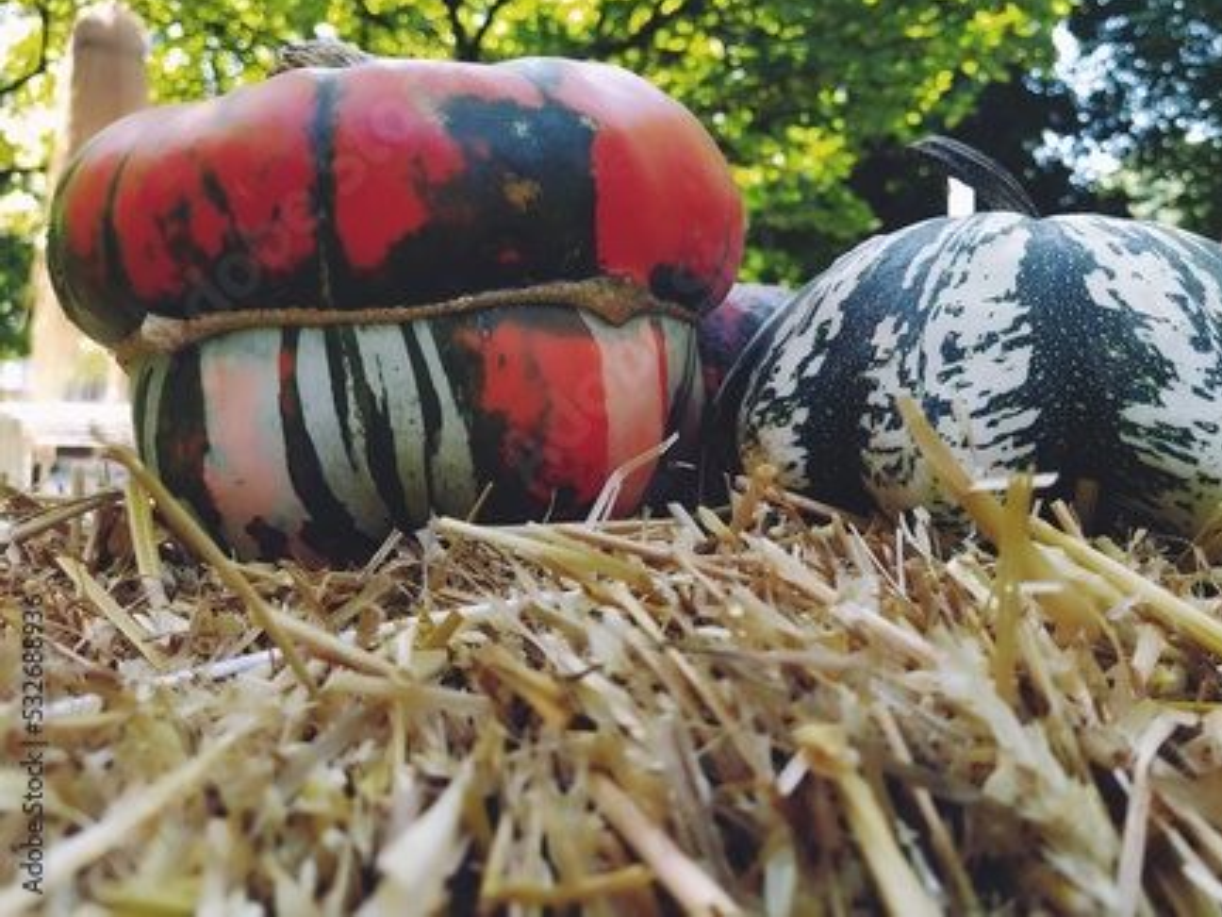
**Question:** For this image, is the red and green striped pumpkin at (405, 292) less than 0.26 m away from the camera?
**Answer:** Nope

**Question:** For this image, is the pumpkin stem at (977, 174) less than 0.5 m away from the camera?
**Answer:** Nope

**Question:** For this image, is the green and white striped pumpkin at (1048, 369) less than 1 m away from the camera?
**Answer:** Yep

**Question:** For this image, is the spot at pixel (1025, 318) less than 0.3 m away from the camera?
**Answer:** Nope

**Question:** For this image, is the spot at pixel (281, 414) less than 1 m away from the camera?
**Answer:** Yep

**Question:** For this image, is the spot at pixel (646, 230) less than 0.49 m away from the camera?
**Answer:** Nope

